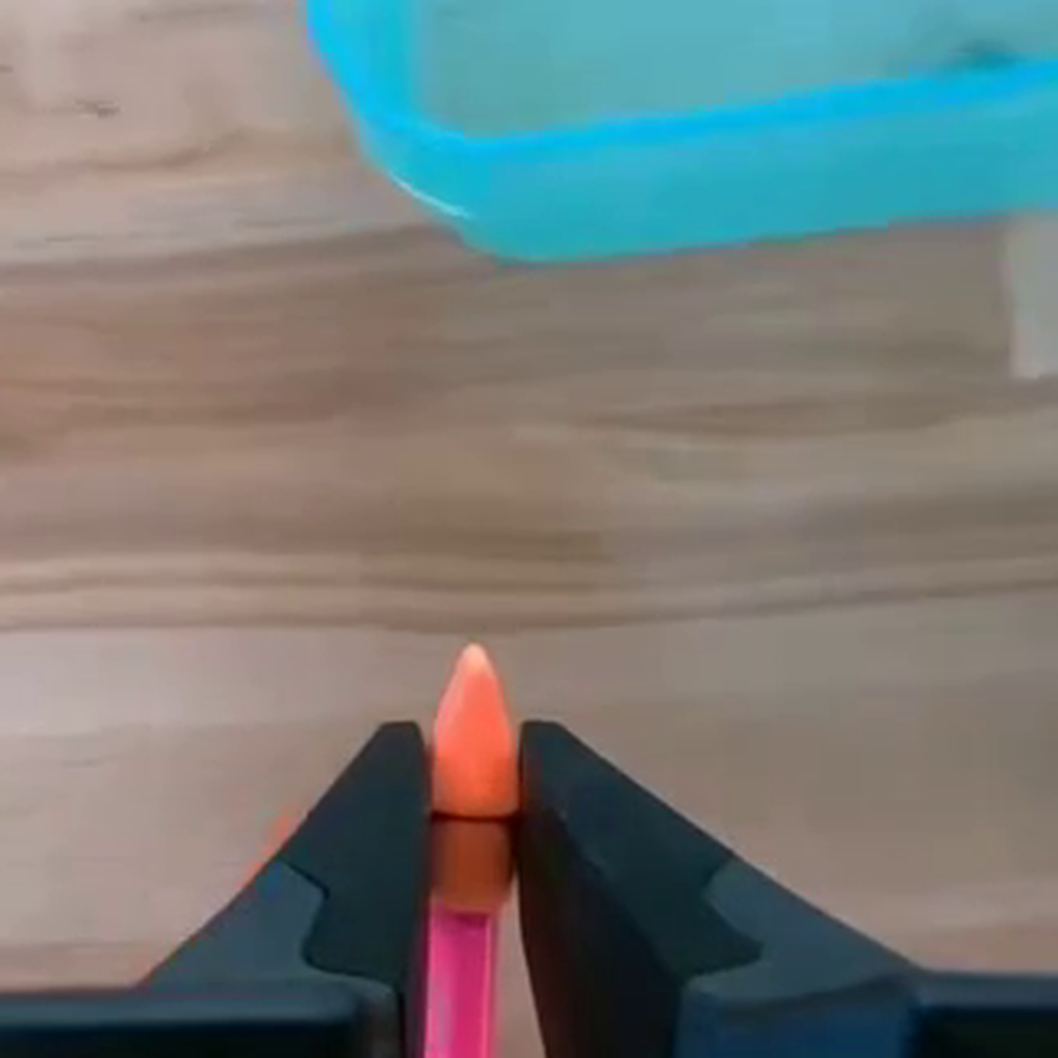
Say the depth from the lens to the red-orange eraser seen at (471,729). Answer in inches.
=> Around 4.0 inches
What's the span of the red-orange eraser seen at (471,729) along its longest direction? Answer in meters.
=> Around 0.017 meters
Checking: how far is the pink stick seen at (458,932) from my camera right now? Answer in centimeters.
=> Around 10.3 centimeters
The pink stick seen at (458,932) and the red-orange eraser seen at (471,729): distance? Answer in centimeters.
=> Around 2.0 centimeters
